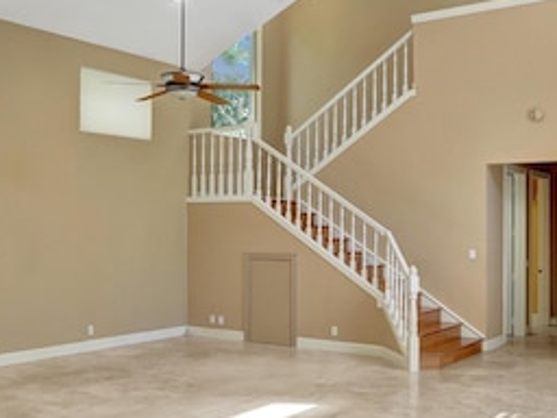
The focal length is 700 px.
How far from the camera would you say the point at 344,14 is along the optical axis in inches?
458

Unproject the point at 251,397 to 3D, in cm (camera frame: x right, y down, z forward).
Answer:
(-27, 180, 660)

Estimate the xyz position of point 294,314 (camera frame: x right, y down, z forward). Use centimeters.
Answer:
(21, 141, 929)

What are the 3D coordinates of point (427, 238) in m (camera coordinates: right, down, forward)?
(1.98, 0.40, 9.43)

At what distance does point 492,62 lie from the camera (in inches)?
351

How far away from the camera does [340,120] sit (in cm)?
1082

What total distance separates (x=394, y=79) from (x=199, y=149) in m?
2.98

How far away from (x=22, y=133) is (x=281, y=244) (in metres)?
3.58

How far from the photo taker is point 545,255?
11073mm

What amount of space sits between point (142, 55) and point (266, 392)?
5132 millimetres

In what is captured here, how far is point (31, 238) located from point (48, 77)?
1949 mm

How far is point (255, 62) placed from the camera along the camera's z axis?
12.1 metres

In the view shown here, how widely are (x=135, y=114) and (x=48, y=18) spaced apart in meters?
1.80

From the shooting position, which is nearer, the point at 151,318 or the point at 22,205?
the point at 22,205

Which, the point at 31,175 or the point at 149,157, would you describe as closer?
the point at 31,175

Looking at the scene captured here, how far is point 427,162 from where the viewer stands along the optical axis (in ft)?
31.0

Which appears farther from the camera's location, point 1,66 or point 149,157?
point 149,157

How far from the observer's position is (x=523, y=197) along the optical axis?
10.2 metres

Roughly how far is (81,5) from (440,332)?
5.86 m

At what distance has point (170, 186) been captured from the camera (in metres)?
10.1

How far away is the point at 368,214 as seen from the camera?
9.92 m
